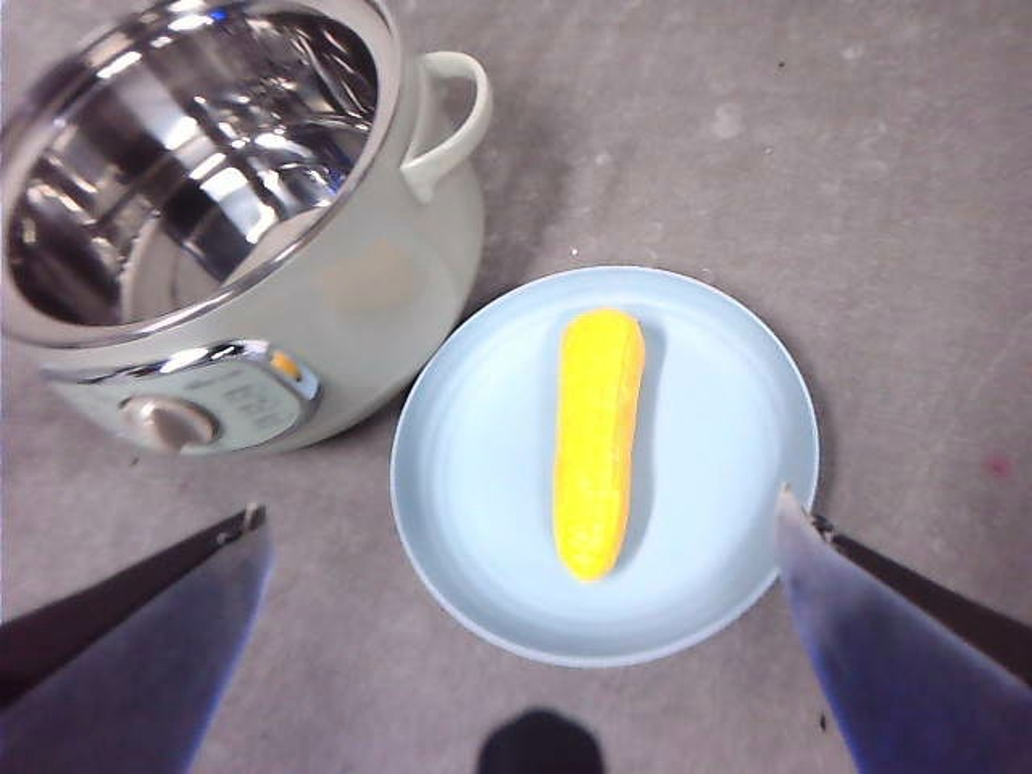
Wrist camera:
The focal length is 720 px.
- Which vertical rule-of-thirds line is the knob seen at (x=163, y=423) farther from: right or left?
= right
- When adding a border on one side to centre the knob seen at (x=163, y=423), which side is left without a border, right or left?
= right
